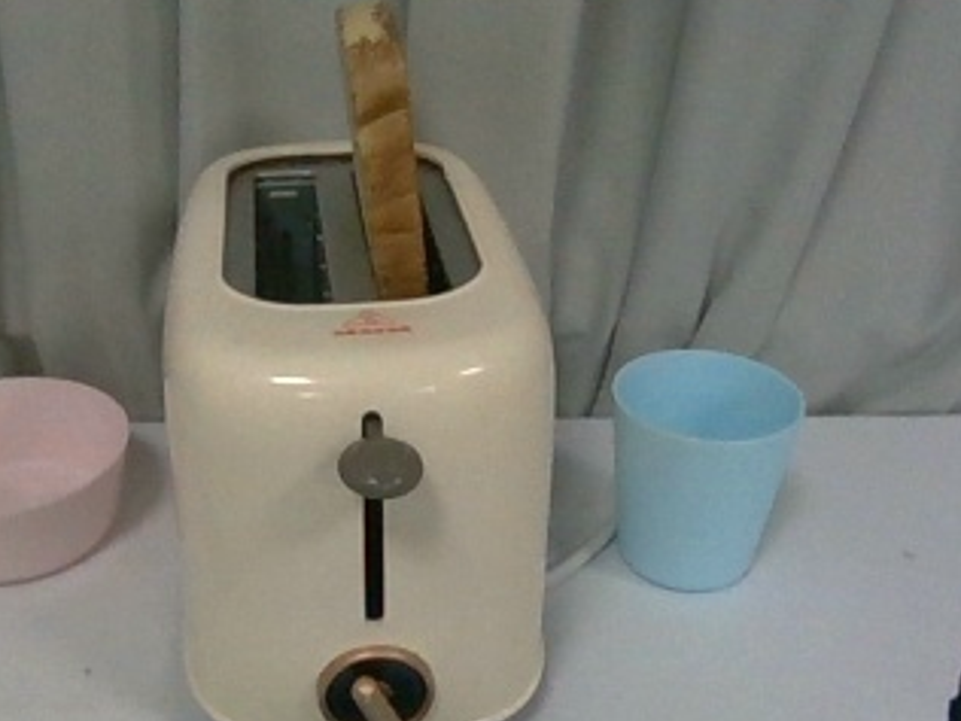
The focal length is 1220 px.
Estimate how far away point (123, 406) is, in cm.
60.6
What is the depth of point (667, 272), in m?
0.545
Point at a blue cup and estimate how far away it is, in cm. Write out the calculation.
Location: (713, 515)
Opposite edges: (708, 351), (708, 588)
Size in pixels = 588 - 351 = 237 px
True size: about 9.8 cm
Depth = focal length * true size / size in pixels = 1220 * 9.8 / 237 = 50.4 cm
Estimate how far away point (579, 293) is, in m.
0.559
